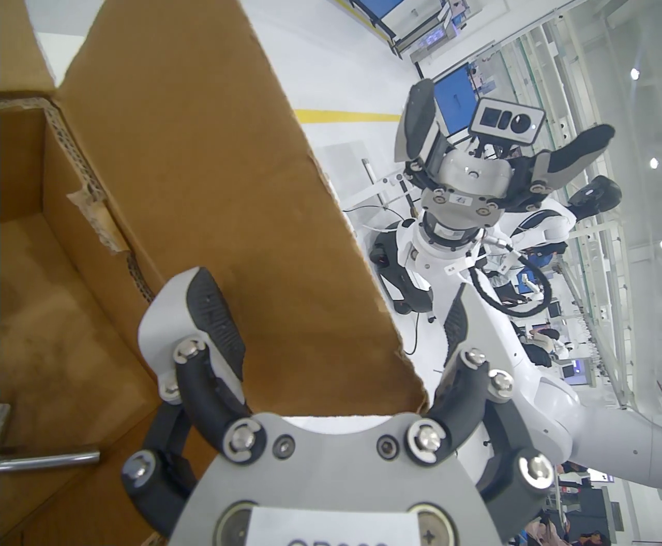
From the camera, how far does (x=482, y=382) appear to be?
0.074 meters

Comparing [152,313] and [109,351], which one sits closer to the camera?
[152,313]

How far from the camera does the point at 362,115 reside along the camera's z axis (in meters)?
2.428

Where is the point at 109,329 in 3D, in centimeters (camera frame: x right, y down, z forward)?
(-22.2, 5.5, 22.9)

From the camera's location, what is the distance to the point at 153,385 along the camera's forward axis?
0.245 meters

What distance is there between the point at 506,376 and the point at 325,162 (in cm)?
185.4

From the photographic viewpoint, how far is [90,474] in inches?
7.59

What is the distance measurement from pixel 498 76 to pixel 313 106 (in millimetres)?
6214

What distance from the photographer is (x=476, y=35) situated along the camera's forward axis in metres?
4.573

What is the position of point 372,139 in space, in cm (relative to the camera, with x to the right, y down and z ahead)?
(35.2, -134.3, 246.1)

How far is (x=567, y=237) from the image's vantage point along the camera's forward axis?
125.1 centimetres

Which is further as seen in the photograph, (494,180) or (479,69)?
(479,69)

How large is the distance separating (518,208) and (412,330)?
1.994 meters

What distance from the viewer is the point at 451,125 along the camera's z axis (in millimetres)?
5611

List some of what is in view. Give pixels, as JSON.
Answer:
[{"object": "metal rod", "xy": [48, 459]}]

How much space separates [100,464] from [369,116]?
3.038 metres

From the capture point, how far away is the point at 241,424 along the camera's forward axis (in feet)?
0.203

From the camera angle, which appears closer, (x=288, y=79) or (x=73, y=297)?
(x=73, y=297)
